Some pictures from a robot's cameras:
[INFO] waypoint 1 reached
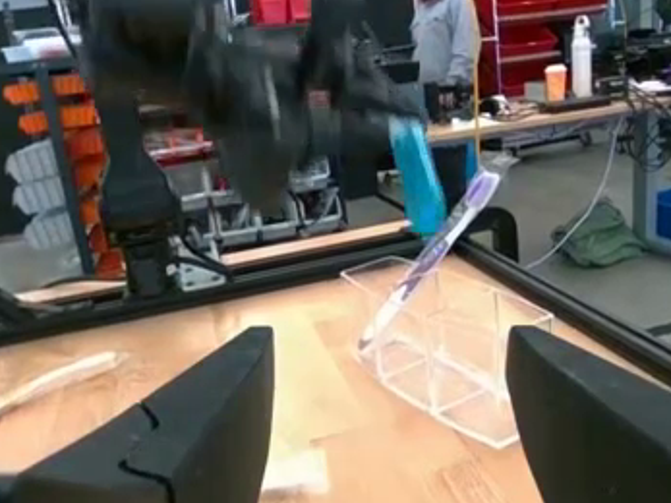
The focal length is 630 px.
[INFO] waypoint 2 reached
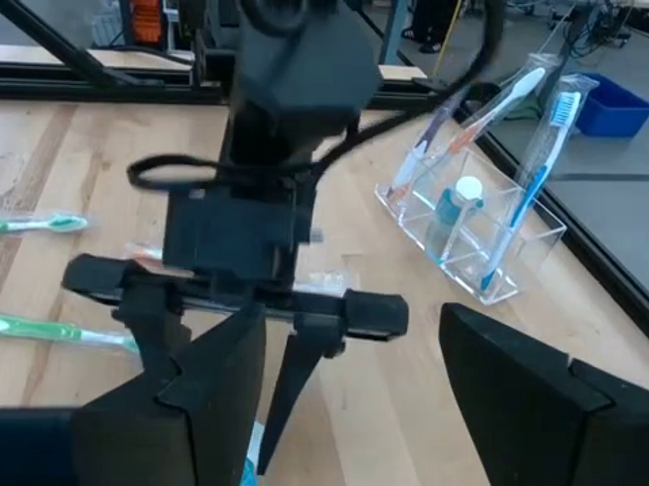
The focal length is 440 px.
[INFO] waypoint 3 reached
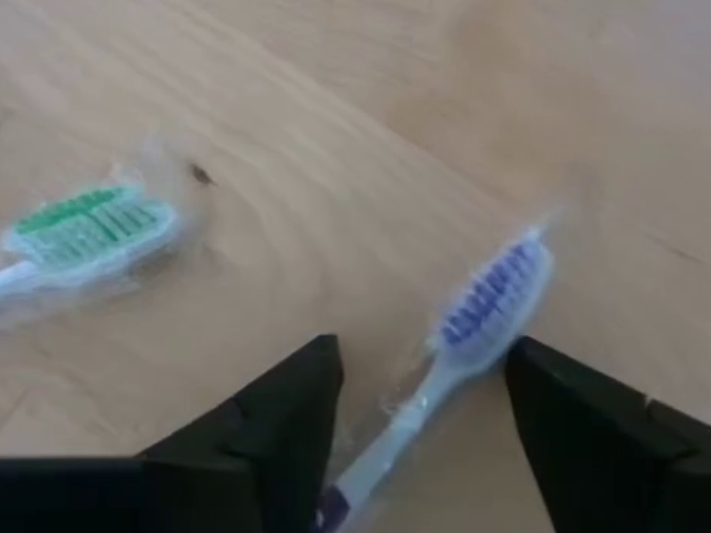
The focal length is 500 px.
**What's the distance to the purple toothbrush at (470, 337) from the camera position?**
9.6cm

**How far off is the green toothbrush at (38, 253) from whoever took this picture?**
9.5cm

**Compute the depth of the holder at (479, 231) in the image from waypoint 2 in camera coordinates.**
41.0cm

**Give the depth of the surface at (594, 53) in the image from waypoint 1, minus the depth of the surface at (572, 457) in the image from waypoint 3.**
302.6cm

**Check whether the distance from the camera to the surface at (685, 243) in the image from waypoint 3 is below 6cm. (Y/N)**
N

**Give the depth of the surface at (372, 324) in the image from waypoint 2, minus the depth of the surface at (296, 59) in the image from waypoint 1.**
-15.5cm

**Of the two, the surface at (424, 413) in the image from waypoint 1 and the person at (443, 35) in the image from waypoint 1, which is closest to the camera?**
The surface at (424, 413) in the image from waypoint 1

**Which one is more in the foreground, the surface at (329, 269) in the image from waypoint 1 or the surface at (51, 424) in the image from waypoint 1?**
The surface at (51, 424) in the image from waypoint 1

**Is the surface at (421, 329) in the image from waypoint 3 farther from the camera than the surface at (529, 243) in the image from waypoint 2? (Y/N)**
N

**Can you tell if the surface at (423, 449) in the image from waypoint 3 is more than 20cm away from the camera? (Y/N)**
N

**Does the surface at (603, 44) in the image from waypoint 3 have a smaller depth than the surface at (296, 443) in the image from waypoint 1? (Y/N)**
Y

